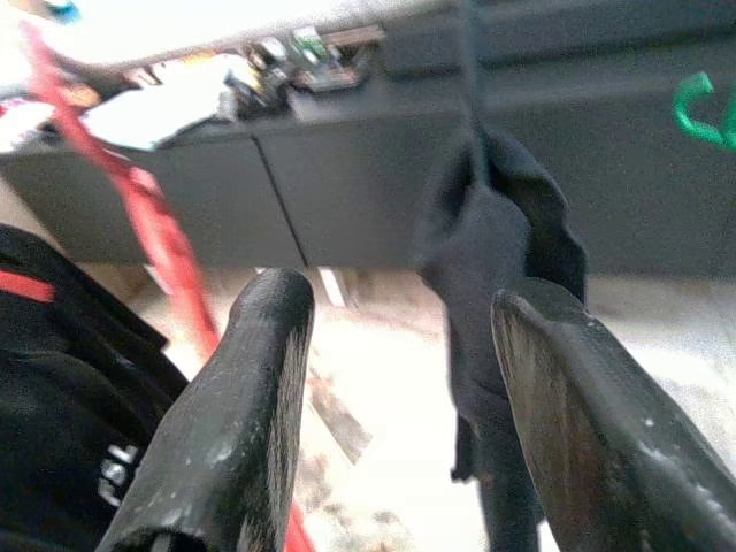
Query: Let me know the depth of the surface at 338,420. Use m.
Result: 0.990 metres
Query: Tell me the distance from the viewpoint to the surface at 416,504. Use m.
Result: 0.828 metres
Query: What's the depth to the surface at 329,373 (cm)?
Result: 109.4 centimetres
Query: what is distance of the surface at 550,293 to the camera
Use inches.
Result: 3.3 inches
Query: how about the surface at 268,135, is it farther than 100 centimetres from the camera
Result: no
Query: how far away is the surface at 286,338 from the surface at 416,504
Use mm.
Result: 859 millimetres
